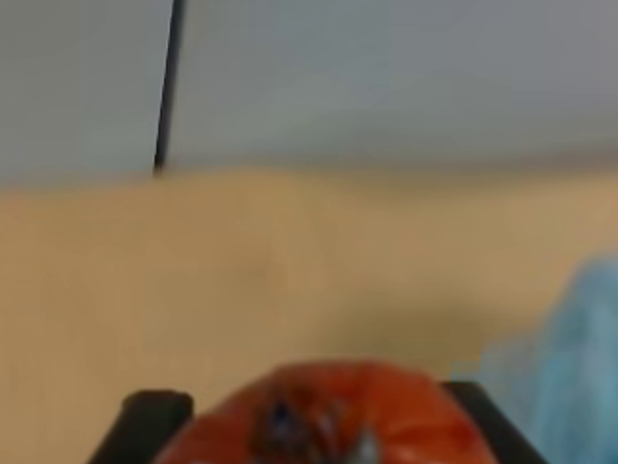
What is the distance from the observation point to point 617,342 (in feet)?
0.98

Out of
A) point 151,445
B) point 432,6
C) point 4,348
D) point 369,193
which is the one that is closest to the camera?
point 151,445

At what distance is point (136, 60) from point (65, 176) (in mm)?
57

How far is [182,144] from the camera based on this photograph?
41.9cm

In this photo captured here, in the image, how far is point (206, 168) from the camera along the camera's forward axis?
43.0 cm

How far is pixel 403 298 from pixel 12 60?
153 millimetres

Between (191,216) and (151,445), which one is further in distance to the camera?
(191,216)

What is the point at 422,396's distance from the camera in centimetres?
10.1

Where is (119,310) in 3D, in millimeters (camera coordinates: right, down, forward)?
(-62, 26, 379)

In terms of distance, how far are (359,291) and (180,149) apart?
84mm

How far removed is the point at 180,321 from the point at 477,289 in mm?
107

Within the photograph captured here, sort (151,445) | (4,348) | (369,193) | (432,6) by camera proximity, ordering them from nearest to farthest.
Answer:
(151,445)
(4,348)
(432,6)
(369,193)

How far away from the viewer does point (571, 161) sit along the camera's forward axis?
1.629 ft

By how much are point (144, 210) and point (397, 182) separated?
9.8 cm

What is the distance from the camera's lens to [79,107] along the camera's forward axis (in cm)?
38.8

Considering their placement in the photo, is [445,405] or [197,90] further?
[197,90]

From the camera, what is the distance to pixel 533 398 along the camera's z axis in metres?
0.29

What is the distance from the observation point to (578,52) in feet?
1.46

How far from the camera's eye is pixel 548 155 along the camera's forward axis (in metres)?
0.49

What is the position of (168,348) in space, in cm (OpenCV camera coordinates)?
(-4.5, 3.7, 37.4)

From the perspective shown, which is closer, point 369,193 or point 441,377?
point 441,377

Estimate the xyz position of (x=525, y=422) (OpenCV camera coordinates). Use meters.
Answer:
(0.053, 0.047, 0.291)

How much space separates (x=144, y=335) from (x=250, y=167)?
0.09 metres
